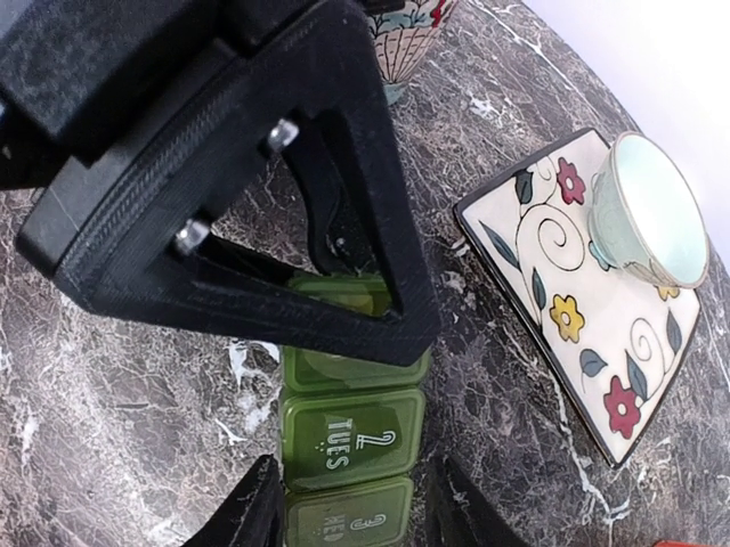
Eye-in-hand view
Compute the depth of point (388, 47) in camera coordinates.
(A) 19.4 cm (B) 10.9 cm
(A)
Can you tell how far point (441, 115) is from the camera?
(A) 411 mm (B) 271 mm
(B)
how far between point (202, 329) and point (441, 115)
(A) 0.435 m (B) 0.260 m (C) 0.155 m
(B)
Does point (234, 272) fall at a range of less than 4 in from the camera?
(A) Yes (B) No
(A)
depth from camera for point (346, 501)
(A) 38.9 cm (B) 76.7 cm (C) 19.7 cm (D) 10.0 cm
(D)
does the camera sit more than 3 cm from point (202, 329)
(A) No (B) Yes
(B)
